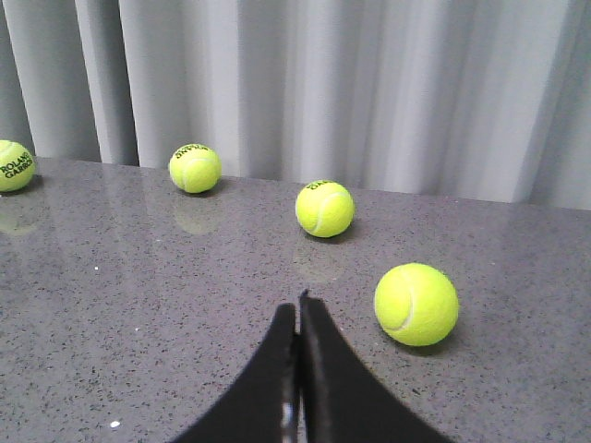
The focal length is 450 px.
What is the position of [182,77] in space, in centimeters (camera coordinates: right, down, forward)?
(-16.2, -19.5, 67.0)

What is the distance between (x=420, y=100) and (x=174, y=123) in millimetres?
361

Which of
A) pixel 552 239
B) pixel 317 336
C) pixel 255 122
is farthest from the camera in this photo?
pixel 255 122

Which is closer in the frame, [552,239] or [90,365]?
[90,365]

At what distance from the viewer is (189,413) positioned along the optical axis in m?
0.316

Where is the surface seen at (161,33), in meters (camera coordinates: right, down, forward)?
(-0.181, -0.245, 0.632)

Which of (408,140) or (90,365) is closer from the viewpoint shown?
(90,365)

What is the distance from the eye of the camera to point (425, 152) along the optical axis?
2.111 feet

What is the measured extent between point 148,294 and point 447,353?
27.1 centimetres

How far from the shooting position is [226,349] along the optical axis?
1.217 feet

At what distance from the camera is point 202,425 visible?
0.066m

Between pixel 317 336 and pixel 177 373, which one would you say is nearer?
pixel 317 336

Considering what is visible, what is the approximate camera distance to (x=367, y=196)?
647mm

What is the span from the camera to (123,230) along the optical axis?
53.4cm

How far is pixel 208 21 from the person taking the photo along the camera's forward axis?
0.607 m

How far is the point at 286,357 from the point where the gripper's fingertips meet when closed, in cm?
3.1

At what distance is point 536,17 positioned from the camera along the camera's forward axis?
0.548 metres

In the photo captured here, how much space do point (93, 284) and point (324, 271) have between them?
0.227m

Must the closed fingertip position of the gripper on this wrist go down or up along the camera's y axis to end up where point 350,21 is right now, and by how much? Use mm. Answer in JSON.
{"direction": "up", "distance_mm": 274}

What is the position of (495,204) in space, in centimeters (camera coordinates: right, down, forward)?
(28.3, -0.9, 63.8)

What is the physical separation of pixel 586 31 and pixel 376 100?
264 mm

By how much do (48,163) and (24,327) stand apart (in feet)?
1.296

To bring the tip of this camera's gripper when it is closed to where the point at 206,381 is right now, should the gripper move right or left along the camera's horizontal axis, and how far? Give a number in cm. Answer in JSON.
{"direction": "left", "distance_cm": 6.7}

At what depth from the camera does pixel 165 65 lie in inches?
25.67

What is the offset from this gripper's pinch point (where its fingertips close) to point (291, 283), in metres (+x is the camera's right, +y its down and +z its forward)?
(-0.004, 0.041, 0.336)

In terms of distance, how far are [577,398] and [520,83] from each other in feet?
1.303

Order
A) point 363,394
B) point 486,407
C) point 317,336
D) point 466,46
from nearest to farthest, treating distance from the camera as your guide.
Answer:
point 363,394
point 317,336
point 486,407
point 466,46
